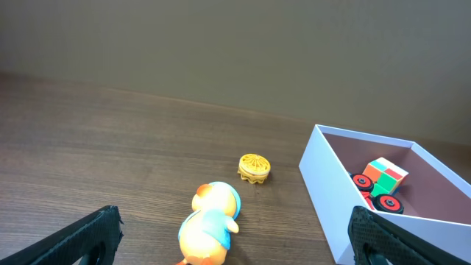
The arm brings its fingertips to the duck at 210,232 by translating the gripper 2 centimeters to the left, 12 centimeters down and 9 centimeters forward.
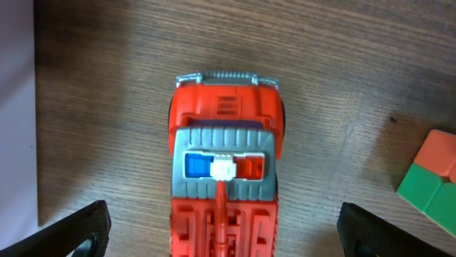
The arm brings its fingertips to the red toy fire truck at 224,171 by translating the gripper 0 centimeters to the left, 2 centimeters up and 0 centimeters forward.
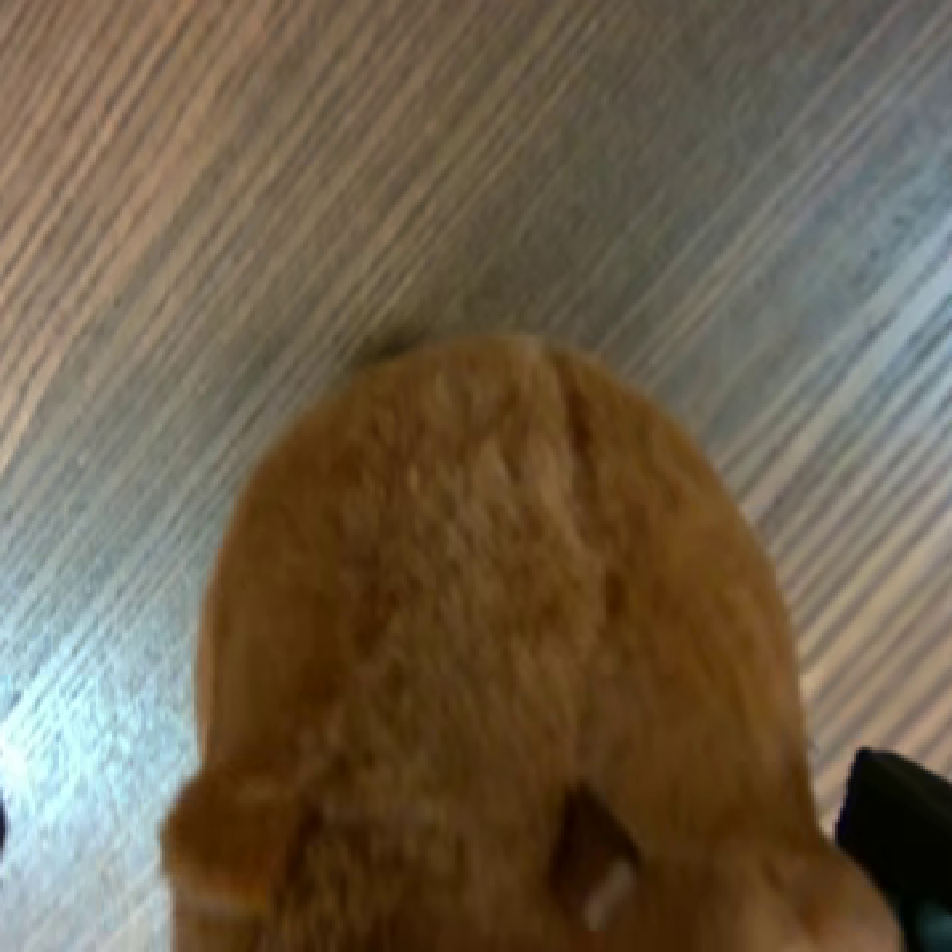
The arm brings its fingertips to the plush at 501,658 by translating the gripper 1 centimeter to the right, 2 centimeters up and 1 centimeter back.
